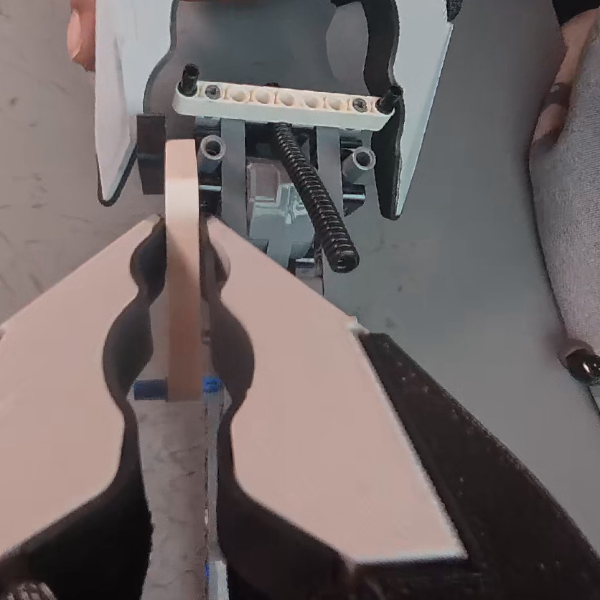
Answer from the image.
| the spot at (582, 233) camera distance | 267 mm |
| the spot at (389, 319) distance from viewpoint | 244 mm |
| Euclidean the spot at (582, 233)–the spot at (389, 319) | 91 mm |
| the spot at (235, 492) range from camera | 73 mm |
| farther from camera (the spot at (521, 26) vs the spot at (199, 527)) | the spot at (521, 26) |
| viewer distance to the spot at (542, 308) | 271 mm |
